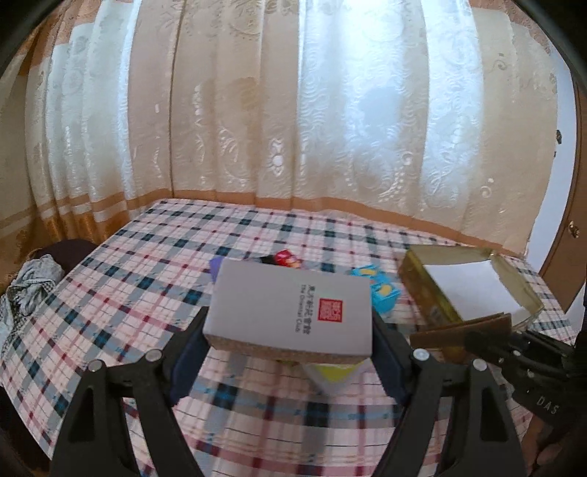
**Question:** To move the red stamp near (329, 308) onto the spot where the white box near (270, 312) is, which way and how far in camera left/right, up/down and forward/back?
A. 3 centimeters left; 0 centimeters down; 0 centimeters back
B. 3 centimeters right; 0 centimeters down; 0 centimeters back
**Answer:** A. 3 centimeters left; 0 centimeters down; 0 centimeters back

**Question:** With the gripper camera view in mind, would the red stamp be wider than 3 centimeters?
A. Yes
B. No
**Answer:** B. No

